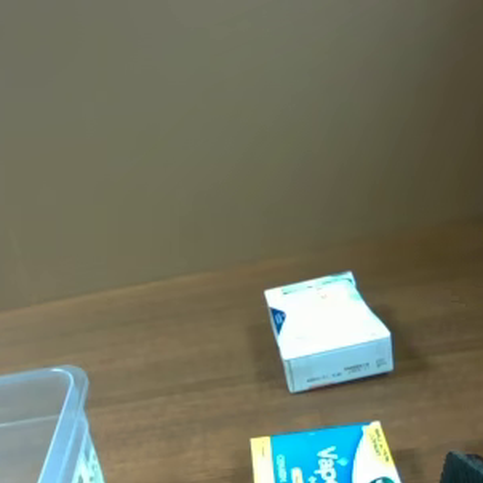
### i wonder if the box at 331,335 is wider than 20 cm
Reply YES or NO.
NO.

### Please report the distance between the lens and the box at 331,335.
Around 39.1 cm.

